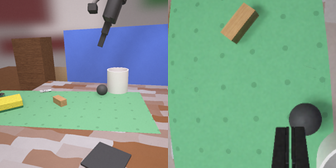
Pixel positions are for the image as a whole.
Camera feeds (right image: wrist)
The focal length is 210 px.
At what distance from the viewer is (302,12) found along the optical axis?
282mm

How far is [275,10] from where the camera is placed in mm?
294

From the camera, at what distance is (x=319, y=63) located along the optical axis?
0.890 feet

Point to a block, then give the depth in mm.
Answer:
(240, 23), 286 mm

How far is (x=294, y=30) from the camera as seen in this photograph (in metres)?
0.284

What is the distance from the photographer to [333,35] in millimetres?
268

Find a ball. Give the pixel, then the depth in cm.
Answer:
(305, 117), 23.4 cm
